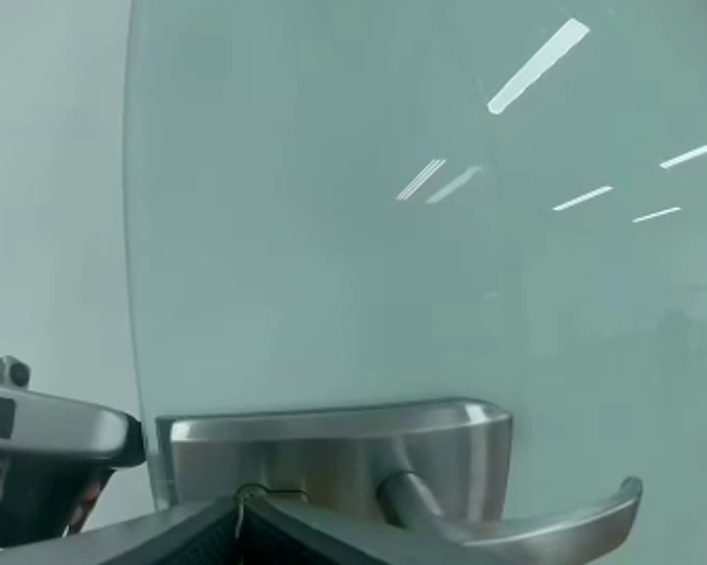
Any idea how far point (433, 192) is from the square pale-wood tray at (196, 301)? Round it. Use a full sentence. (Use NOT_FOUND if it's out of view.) NOT_FOUND
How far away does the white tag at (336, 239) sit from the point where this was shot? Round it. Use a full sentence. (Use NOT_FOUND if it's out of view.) NOT_FOUND
How far do you reckon point (7, 458) is from point (73, 316)? A rough figure will do. Use a full sentence. Taking depth into account, point (7, 458) and point (73, 316) are 249 millimeters apart.
Point to a steel lock plate, then give the depth in millimetres. (Use NOT_FOUND if it's out of view.) (329, 458), 136 millimeters
